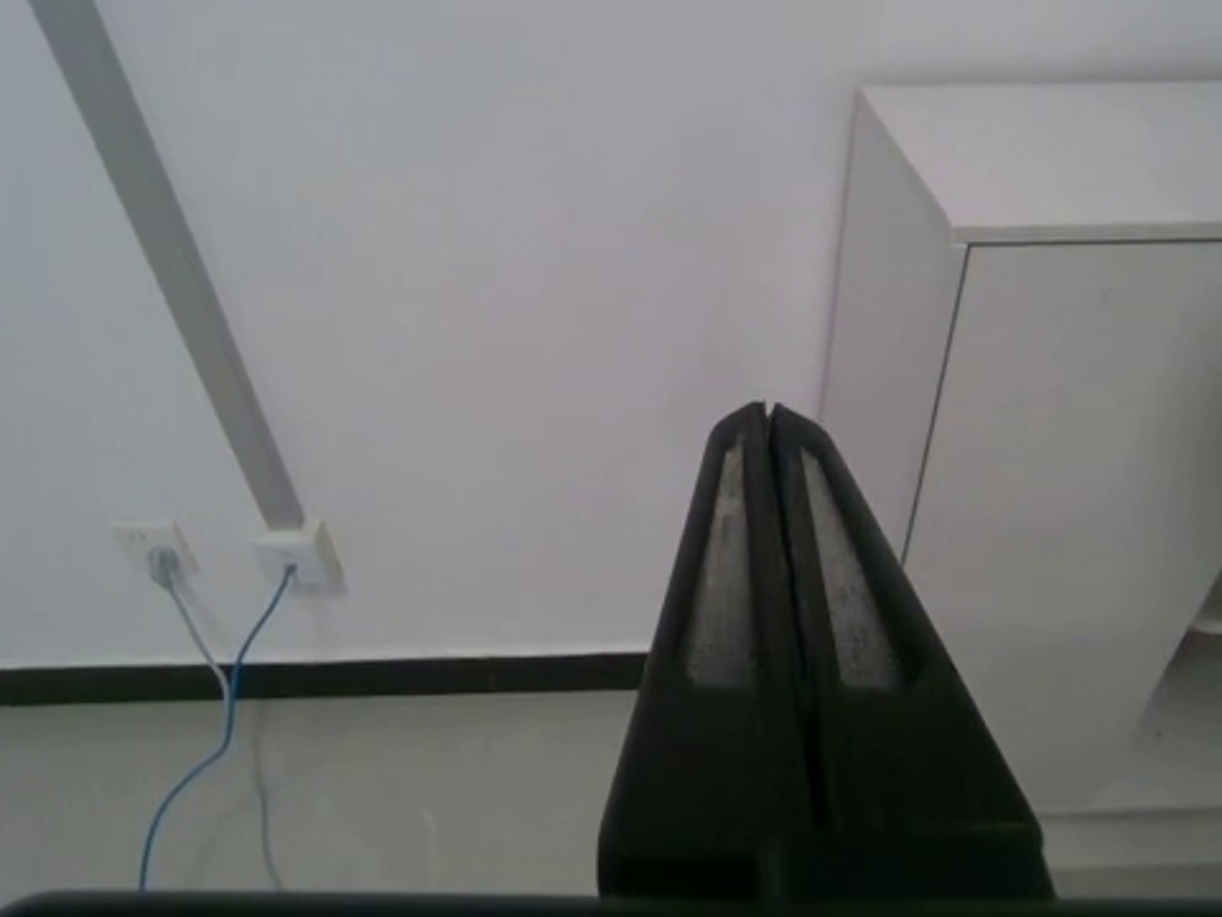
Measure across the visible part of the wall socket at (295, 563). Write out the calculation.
Physical size ~ 7.4 cm
Endpoints: (265, 571), (334, 553)
Size in pixels = sqrt((334 - 265)**2 + (571 - 553)**2) = 71 px
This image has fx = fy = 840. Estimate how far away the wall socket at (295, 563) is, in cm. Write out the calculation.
Depth = focal length * physical size / size in pixels = 840 * 7.4 / 71 = 87.5 cm
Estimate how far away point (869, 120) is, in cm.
56.8
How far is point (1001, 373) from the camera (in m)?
0.456
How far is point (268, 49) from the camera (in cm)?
57.9
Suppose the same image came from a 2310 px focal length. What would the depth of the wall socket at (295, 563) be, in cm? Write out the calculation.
Depth = focal length * physical size / size in pixels = 2310 * 7.4 / 71 = 240.8 cm
